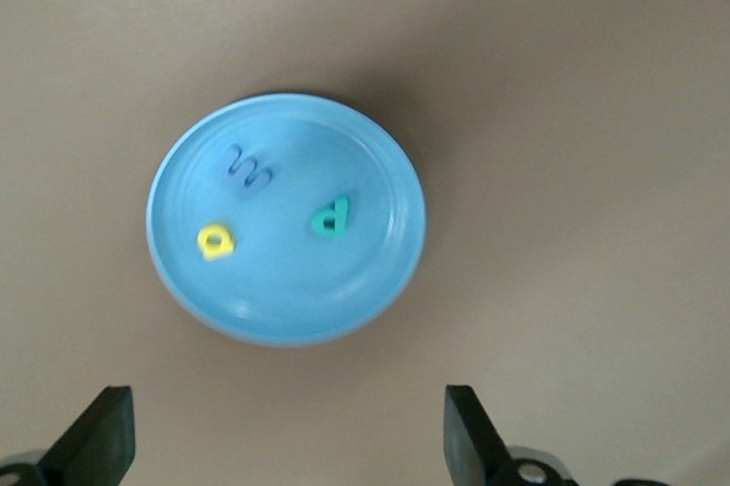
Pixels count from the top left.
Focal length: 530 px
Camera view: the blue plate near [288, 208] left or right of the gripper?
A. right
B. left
B
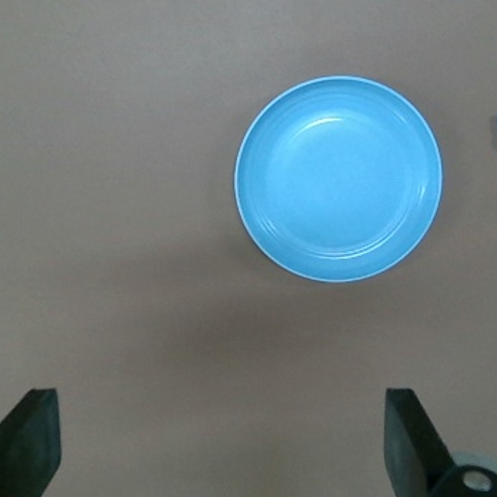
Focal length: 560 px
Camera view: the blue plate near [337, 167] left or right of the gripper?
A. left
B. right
B
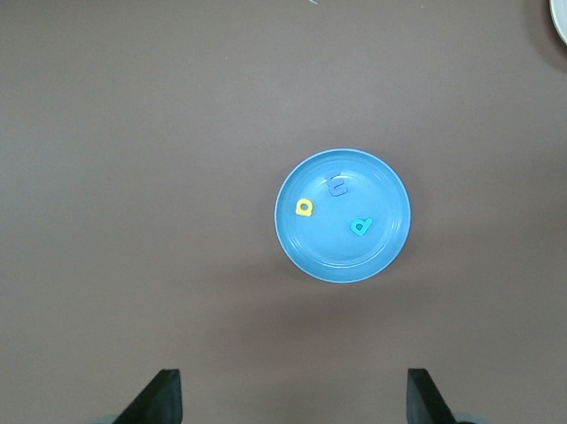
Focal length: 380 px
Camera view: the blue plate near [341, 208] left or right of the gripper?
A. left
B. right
B
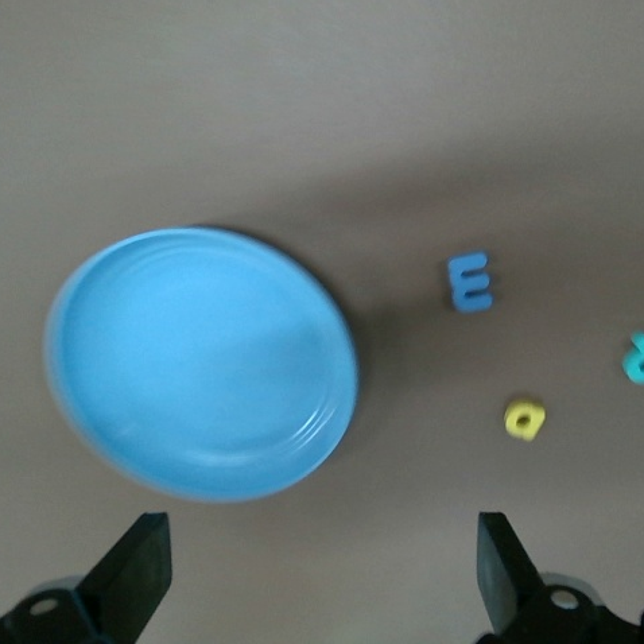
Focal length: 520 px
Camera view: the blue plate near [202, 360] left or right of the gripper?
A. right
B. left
B
